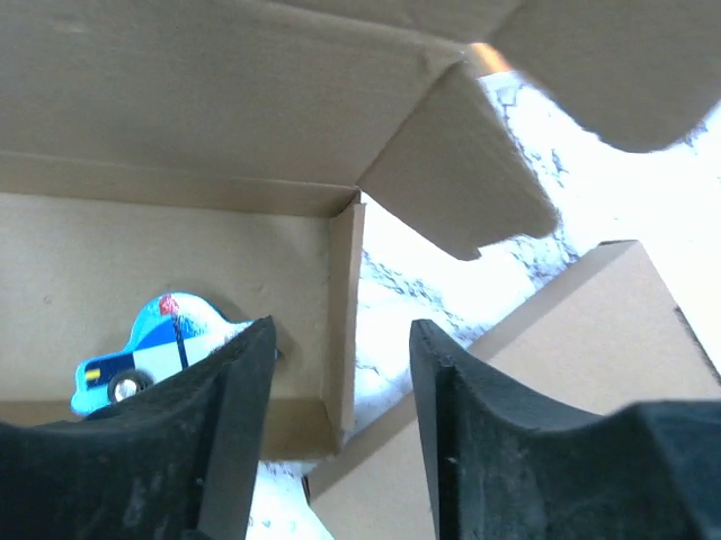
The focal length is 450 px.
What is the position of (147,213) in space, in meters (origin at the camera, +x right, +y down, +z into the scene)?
(-0.099, -0.027, 0.203)

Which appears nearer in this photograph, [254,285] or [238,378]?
[238,378]

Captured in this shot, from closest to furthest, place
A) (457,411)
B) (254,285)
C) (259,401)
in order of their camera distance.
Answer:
(457,411) < (259,401) < (254,285)

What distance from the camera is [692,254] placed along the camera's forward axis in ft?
0.86

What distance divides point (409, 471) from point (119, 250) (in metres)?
0.16

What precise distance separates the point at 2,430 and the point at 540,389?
8.14 inches

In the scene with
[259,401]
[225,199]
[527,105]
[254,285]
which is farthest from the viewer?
[527,105]

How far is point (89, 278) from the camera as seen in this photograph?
198mm

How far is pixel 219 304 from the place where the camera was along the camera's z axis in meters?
0.21

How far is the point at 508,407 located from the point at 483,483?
1.3cm

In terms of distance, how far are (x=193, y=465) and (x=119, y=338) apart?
148 millimetres

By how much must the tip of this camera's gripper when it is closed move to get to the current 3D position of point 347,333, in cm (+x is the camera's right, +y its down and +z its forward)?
(0.0, 0.8, 3.7)

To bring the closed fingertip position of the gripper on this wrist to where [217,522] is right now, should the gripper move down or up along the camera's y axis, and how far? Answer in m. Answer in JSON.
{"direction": "down", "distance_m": 0.033}

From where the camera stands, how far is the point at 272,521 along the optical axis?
0.21 meters

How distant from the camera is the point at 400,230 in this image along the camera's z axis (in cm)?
22.7

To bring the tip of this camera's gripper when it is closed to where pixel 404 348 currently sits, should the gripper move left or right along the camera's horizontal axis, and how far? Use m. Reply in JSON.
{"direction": "right", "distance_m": 0.028}

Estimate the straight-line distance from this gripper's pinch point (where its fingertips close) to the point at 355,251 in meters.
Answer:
0.04

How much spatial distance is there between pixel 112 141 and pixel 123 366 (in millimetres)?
93

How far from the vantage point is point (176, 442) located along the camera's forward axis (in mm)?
70

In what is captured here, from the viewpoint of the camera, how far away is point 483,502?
2.79 inches

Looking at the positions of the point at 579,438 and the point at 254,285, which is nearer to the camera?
the point at 579,438

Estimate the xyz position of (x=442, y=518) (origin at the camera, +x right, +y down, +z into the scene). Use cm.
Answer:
(1.9, 5.9, 10.5)

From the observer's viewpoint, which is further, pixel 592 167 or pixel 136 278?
pixel 592 167

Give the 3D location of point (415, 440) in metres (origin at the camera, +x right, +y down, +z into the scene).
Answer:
(0.023, 0.074, 0.194)

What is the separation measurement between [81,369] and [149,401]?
0.395 feet

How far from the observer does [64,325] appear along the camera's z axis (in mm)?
196

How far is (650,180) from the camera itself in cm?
25.8
